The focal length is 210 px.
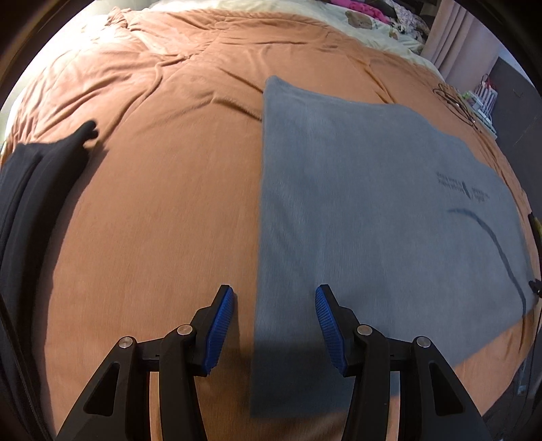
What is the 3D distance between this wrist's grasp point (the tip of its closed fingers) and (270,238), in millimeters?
33

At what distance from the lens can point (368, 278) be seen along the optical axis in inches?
5.03

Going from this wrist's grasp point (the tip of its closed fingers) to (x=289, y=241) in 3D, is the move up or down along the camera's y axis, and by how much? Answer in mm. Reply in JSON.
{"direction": "up", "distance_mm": 31}

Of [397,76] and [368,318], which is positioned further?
[397,76]

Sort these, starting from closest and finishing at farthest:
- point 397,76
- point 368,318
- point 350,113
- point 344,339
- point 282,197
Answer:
point 344,339, point 368,318, point 282,197, point 350,113, point 397,76

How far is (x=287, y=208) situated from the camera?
0.142 m

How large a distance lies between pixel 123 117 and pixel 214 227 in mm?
223

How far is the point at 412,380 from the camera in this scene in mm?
48

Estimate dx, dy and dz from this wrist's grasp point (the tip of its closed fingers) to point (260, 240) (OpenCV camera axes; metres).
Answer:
(-0.007, -0.032, 0.001)

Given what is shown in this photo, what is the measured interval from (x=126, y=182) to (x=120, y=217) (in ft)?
0.119

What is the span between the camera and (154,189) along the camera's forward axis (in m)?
0.144

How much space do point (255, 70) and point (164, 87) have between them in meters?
0.151

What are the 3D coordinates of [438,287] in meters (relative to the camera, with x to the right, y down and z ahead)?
(0.140, 0.043, 0.130)

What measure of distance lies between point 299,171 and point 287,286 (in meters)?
0.089

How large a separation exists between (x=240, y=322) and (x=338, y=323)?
2.24 inches

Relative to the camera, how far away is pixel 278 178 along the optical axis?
152 millimetres

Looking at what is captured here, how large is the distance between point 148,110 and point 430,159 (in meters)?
0.369

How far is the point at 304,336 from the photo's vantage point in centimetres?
10.8

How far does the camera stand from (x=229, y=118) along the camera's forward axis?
0.194m

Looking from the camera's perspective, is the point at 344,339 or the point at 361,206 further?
the point at 361,206

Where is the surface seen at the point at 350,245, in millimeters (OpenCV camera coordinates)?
(54, 7, 137)

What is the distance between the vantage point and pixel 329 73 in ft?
0.988

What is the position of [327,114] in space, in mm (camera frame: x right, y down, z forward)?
(62, -135, 201)

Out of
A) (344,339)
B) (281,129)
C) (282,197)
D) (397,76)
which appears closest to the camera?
(344,339)

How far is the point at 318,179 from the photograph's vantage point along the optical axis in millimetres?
158

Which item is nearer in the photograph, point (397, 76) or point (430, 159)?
point (430, 159)

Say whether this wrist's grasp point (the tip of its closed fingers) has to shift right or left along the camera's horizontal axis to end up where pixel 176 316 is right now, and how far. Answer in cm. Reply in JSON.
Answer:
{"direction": "left", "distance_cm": 5.6}
